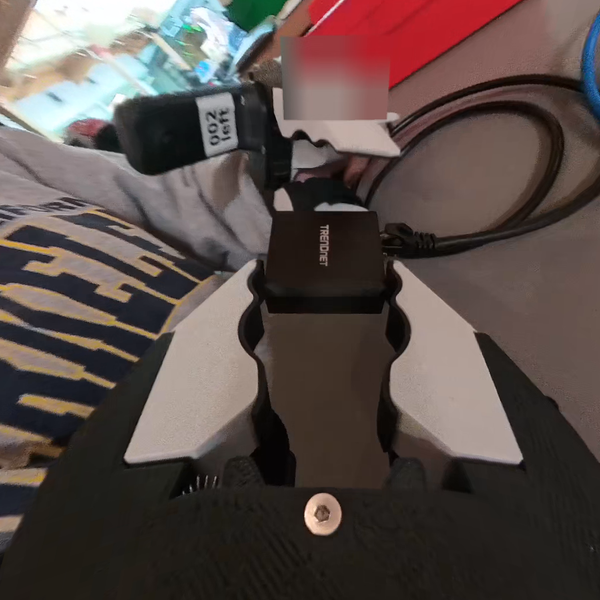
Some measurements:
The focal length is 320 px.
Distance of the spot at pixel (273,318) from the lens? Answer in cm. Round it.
30 centimetres
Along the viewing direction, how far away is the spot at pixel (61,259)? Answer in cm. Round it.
27 centimetres
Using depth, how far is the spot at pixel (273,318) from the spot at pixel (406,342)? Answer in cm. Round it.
21 centimetres
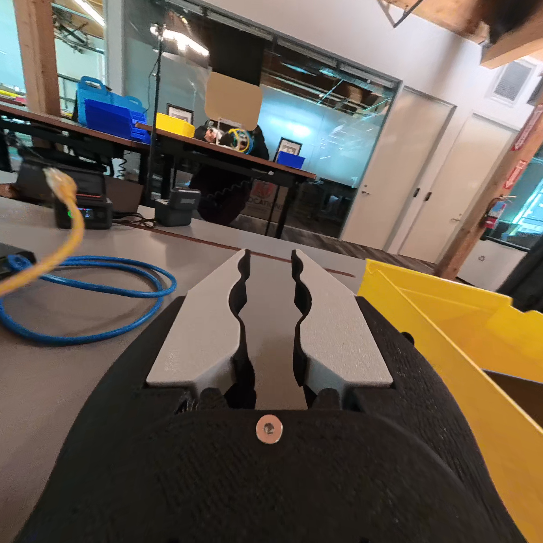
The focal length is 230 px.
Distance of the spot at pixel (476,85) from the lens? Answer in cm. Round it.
333 centimetres
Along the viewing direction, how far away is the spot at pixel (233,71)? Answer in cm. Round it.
132 centimetres
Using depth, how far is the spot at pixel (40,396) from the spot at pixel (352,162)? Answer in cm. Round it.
429 centimetres
